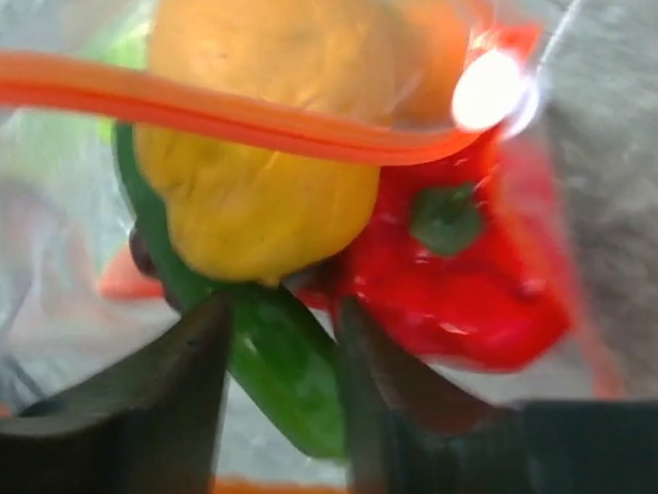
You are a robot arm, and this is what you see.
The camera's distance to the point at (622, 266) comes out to 25.5 centimetres.
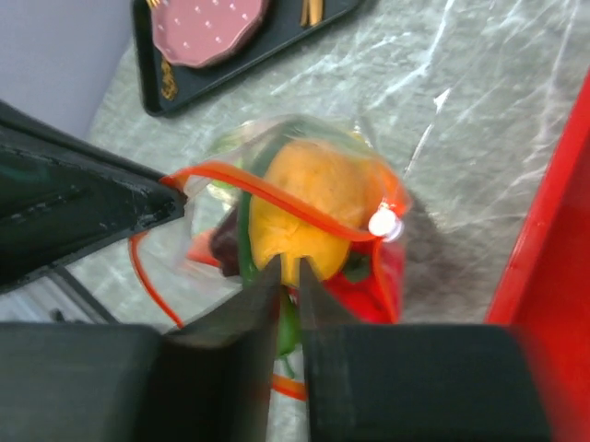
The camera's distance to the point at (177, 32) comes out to 51.2 centimetres.
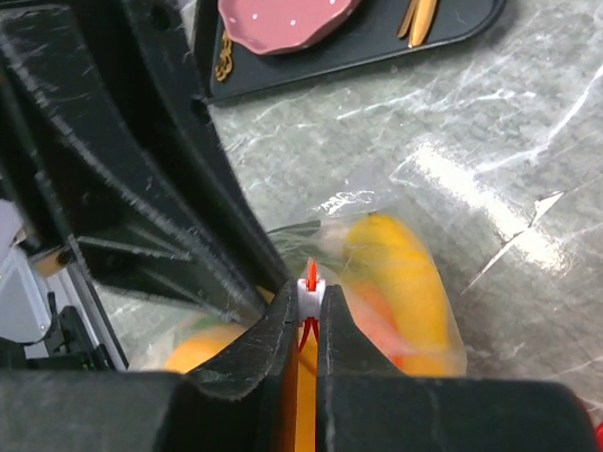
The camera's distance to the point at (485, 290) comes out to 31.1 centimetres.
